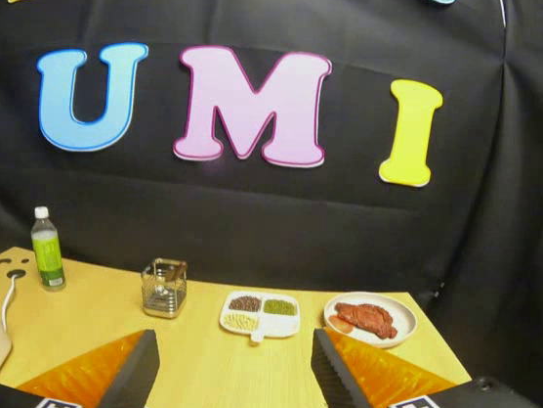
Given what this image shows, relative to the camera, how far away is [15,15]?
572mm

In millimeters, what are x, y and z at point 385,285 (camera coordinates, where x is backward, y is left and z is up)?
(-818, -316, -253)

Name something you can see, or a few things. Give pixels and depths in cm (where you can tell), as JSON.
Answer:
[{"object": "green bottle", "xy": [48, 249], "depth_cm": 54.8}, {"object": "small glass jar", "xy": [164, 288]}, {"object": "table", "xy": [213, 387], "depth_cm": 39.0}]

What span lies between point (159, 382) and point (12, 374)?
24.3 cm

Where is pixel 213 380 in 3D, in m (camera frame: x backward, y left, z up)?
(-0.407, 0.081, -0.303)

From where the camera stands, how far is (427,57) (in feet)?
2.263

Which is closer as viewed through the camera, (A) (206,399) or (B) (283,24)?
(A) (206,399)

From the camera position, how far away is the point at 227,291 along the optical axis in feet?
2.322

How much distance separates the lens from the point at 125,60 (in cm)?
64.2

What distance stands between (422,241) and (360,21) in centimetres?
67.4

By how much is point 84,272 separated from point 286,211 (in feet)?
1.725

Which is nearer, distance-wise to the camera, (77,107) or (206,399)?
(206,399)

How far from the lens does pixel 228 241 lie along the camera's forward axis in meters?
0.757

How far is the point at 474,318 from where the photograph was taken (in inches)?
30.58

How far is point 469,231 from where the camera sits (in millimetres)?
829

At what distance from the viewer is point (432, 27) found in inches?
26.39

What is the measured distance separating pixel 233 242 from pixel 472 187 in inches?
26.76

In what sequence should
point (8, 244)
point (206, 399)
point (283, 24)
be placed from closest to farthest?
1. point (206, 399)
2. point (283, 24)
3. point (8, 244)
